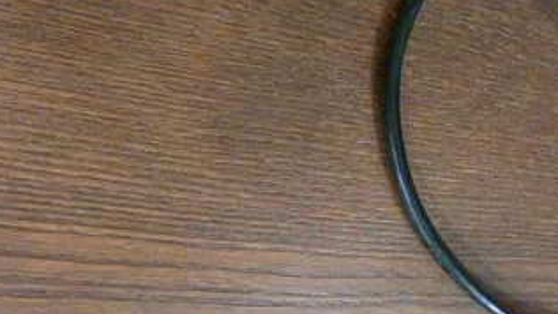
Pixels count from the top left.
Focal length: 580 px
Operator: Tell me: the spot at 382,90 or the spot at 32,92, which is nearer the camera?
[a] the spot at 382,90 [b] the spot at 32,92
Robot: [b] the spot at 32,92
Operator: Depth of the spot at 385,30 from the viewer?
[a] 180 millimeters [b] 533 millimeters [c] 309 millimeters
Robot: [a] 180 millimeters
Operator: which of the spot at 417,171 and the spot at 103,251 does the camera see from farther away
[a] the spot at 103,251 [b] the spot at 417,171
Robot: [b] the spot at 417,171
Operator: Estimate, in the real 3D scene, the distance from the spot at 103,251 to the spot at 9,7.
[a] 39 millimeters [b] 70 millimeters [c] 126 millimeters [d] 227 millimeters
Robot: [b] 70 millimeters
